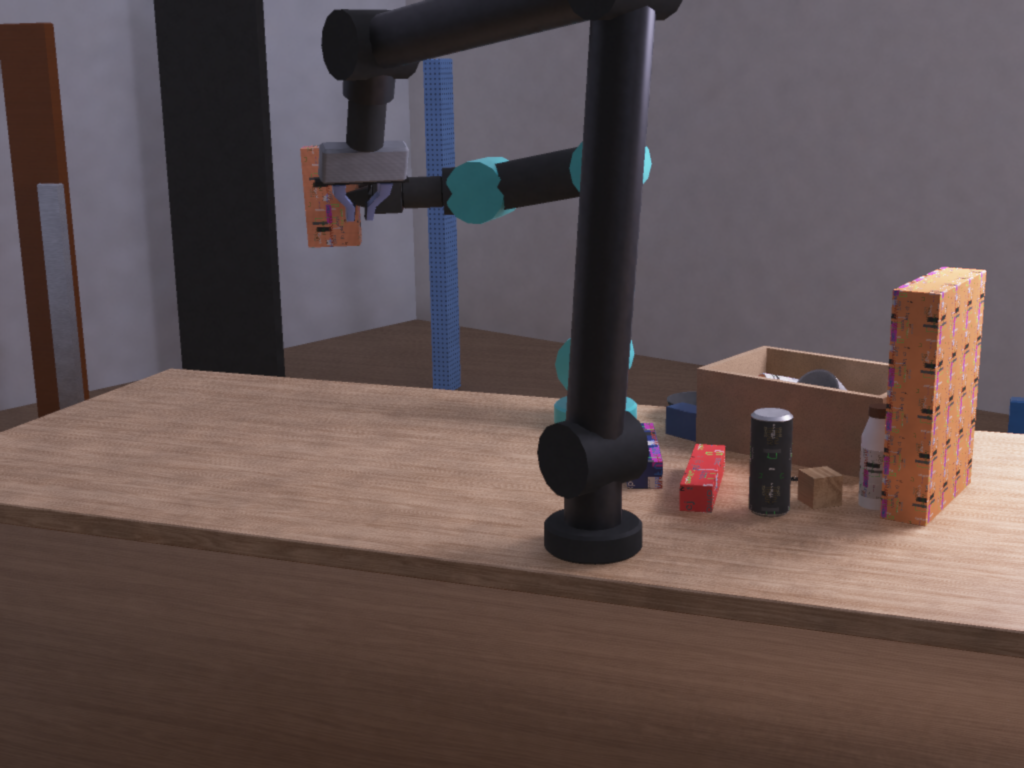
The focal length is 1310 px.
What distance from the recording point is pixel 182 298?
4847mm

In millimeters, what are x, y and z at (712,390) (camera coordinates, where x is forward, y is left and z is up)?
(1973, -302, -10)

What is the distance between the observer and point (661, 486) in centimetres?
180.5

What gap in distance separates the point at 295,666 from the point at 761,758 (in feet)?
3.12

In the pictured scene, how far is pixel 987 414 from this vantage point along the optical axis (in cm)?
440.3

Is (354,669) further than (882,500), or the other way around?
(354,669)

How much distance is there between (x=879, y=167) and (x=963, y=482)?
2.97m

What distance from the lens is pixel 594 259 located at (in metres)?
1.46

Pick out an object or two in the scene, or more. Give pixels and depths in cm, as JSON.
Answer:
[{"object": "can", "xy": [770, 462], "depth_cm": 166.7}]

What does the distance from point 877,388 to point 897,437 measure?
1.224 feet

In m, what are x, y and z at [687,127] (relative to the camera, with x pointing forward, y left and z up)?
(5.006, -0.671, 0.981)

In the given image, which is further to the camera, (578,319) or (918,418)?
(918,418)

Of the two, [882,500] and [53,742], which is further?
[53,742]

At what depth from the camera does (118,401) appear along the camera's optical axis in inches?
91.55

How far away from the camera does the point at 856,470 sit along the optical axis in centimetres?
184.1

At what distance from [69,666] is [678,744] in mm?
1244

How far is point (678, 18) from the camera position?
16.206ft

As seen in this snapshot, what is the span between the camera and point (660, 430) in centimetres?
209.0
